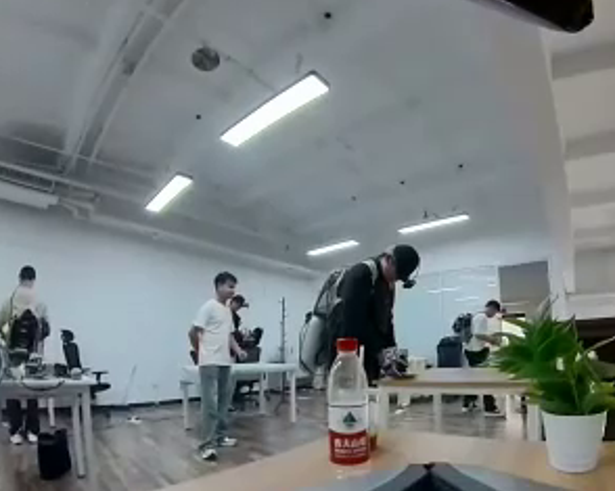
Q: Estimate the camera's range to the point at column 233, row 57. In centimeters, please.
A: ~308.4 centimeters
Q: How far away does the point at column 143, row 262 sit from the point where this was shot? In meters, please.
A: ~5.340 meters
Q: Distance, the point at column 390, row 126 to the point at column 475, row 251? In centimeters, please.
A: ~271.1 centimeters
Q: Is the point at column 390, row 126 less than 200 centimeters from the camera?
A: nope
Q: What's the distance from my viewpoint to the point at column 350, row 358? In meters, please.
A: ~0.468 meters
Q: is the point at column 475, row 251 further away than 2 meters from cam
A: yep
